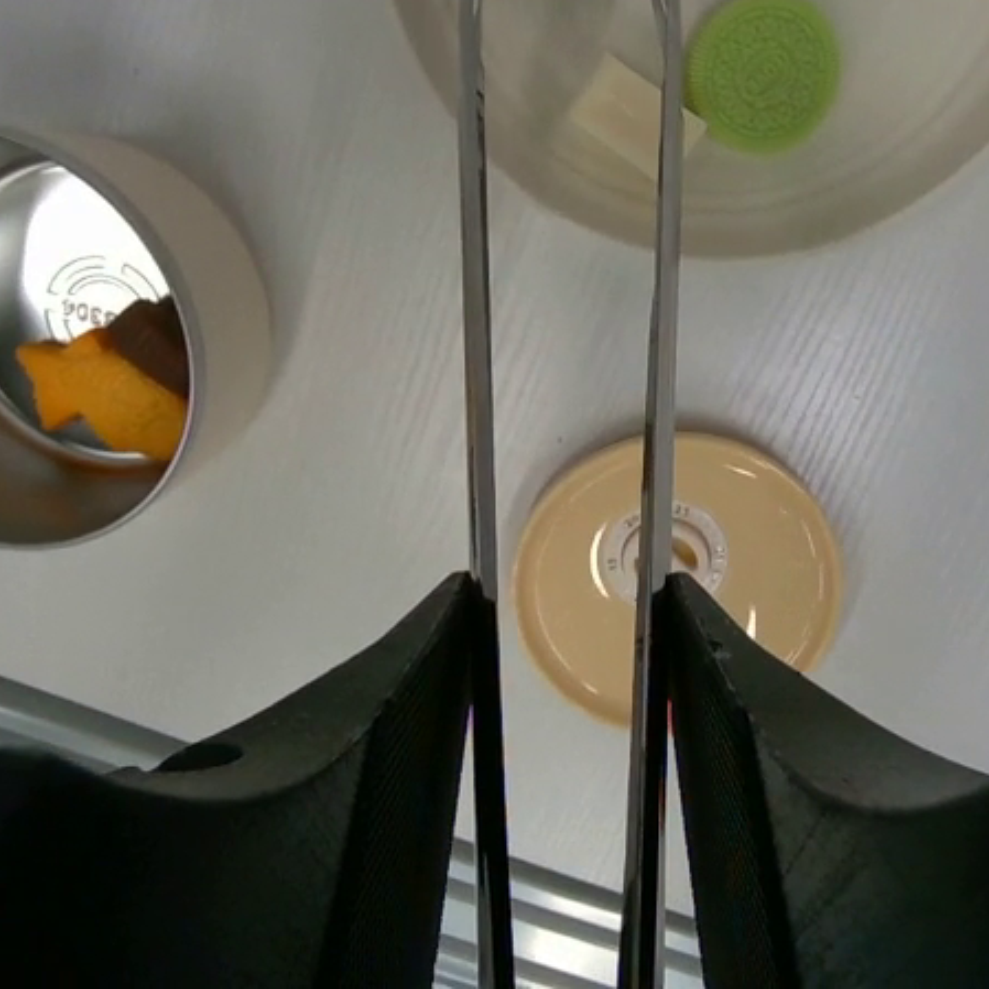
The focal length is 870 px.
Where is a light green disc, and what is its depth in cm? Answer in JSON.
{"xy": [763, 64], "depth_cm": 24.6}
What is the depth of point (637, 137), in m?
0.247
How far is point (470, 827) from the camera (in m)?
0.344
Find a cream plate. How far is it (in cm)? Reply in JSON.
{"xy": [941, 131], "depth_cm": 25.1}
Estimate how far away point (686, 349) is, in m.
0.284
